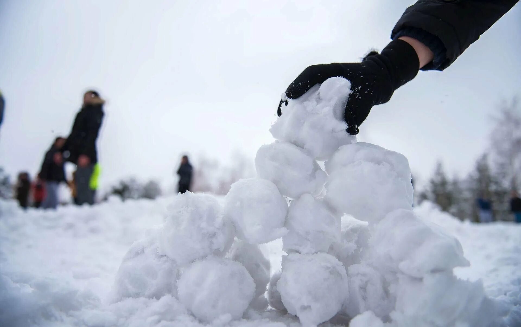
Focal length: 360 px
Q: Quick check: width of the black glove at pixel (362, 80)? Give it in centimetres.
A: 10.5
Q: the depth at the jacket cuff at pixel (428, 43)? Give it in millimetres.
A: 586
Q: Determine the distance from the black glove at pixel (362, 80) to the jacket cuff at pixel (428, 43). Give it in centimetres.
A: 15.4
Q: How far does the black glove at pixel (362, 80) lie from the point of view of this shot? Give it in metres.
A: 0.527
